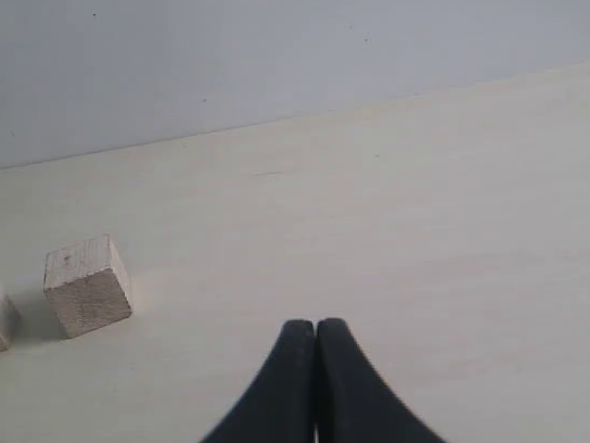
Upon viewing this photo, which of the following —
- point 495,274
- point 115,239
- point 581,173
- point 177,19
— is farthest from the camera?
point 177,19

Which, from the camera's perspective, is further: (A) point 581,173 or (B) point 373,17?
(B) point 373,17

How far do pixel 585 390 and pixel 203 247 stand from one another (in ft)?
1.02

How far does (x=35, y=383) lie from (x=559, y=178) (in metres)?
0.44

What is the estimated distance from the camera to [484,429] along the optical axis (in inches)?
11.22

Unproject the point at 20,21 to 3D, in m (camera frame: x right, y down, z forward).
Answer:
(-0.309, -0.225, 0.609)

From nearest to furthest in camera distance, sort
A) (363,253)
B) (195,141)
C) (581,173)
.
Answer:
1. (363,253)
2. (581,173)
3. (195,141)

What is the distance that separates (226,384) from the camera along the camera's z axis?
0.34 meters

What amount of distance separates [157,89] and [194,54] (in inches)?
2.55

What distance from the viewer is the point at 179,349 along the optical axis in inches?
14.92

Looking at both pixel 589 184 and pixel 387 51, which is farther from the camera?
pixel 387 51

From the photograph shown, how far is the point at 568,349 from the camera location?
1.032 ft

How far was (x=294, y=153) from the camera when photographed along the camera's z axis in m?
0.59

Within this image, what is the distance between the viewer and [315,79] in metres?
0.66

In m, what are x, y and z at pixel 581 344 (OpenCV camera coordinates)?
(0.169, 0.073, 0.316)

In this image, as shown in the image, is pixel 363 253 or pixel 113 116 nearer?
pixel 363 253

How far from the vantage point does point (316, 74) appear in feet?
2.15

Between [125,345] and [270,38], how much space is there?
1.301ft

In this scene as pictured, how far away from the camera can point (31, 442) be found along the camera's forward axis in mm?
339

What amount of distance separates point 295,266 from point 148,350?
0.13 meters

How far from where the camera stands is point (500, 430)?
0.28 m

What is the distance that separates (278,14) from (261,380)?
58.7 cm

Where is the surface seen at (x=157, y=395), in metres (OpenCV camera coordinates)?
(-0.087, 0.111, 0.348)
